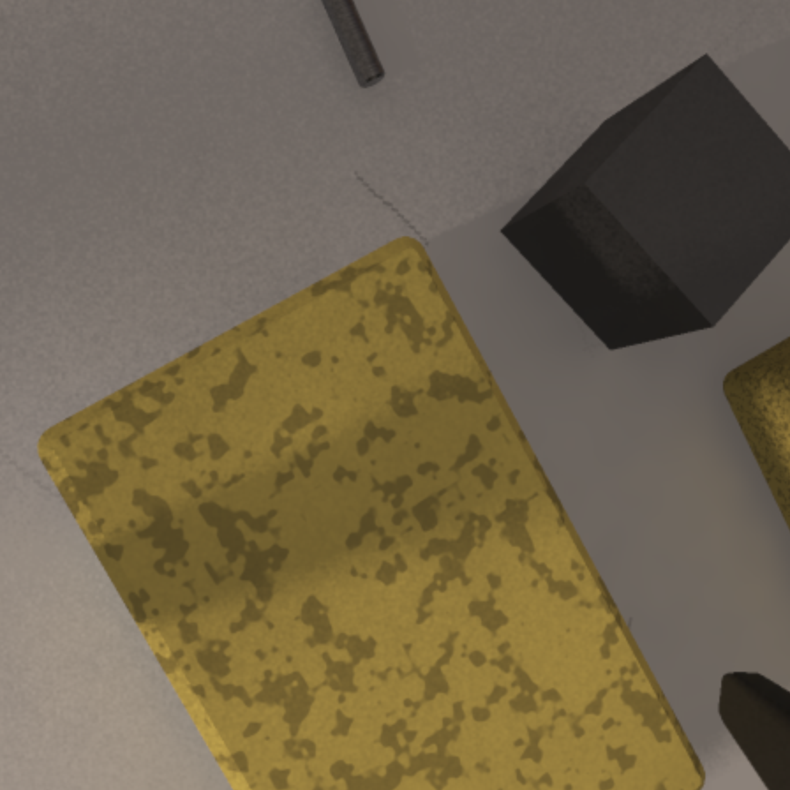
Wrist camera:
L/R of the block at pixel (x=667, y=210) w.r.t. gripper	right
the sponge at pixel (x=376, y=603) vs pixel (x=589, y=487) gripper proximity	the sponge at pixel (x=376, y=603)
tool tip to the block at pixel (x=667, y=210) along axis	4 cm
